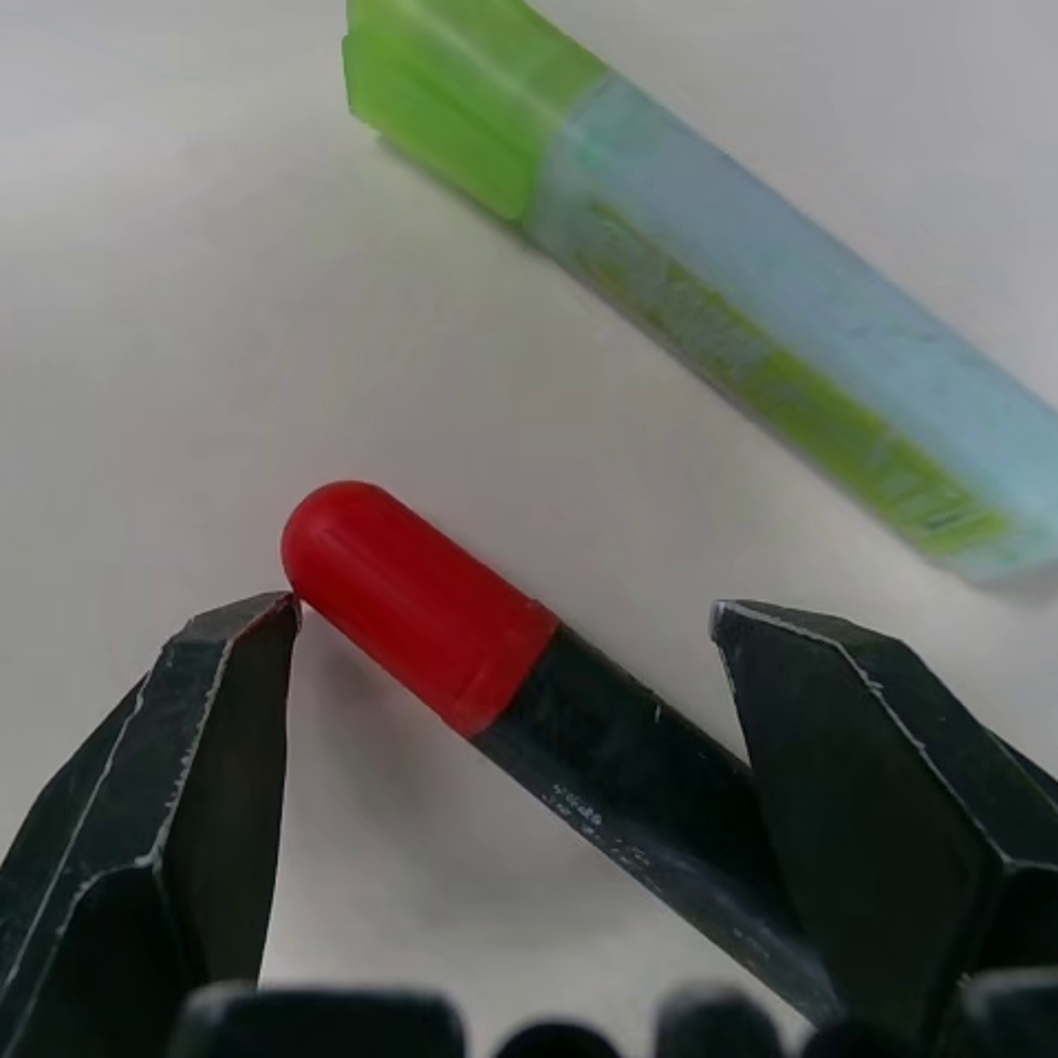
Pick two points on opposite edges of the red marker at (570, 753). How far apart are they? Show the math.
Real size ≈ 1.7 cm
Opposite edges: (537, 795), (631, 678)
Apparent size = √((631 - 537)² + (795 - 678)²) = 150 px
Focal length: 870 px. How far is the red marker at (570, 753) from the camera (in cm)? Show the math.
Distance from the camera = focal length × real size / apparent size = 870 × 1.7 / 150 = 9.9 cm
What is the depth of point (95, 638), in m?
0.11
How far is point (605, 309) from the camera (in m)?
0.13
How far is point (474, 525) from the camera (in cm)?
12.0
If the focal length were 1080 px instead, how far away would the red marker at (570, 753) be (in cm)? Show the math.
Distance from the camera = focal length × real size / apparent size = 1080 × 1.7 / 150 = 12.2 cm
